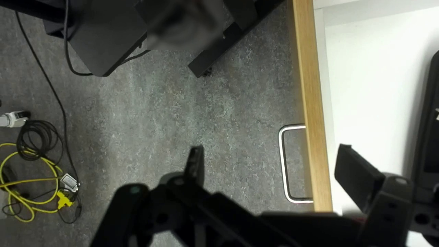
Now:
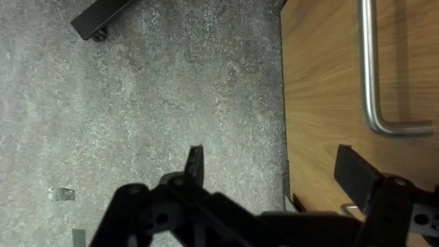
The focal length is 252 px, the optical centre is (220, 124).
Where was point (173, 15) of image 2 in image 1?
[264, 51]
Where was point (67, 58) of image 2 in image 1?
[182, 90]
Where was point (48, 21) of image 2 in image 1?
[168, 63]
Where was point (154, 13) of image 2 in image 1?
[248, 50]
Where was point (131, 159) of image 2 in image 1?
[232, 167]
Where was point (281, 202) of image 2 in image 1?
hidden
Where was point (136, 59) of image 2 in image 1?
[234, 88]
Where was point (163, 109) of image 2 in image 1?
[257, 127]
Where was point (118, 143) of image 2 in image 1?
[222, 154]
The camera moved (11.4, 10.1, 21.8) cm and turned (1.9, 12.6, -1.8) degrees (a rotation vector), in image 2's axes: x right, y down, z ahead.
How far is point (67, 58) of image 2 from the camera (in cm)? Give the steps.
In image 1: (182, 90)
Lens distortion: small
Corrected for the turn = (182, 90) rotated by (-1.9, -12.6, 1.8) degrees = (124, 95)
Disparity in x = 124 - 67 = 57 px
Pixels from centre = 124 - 220 = -96 px
Depth = (focal length · move right - pixels from centre · move ahead) / disparity = (252 · 11.4 - (-96) · 21.8) / 57 = (2872.8 - (-2092.8)) / 57 = 4965.6 / 57 = 87.1 cm
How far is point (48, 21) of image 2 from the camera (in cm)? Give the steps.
In image 1: (168, 63)
Lens distortion: small
Corrected for the turn = (168, 63) rotated by (-1.9, -12.6, 1.8) degrees = (109, 65)
Disparity in x = 109 - 48 = 61 px
Pixels from centre = 109 - 220 = -111 px
Depth = (focal length · move right - pixels from centre · move ahead) / disparity = (252 · 11.4 - (-111) · 21.8) / 61 = (2872.8 - (-2419.8)) / 61 = 5292.6 / 61 = 86.8 cm
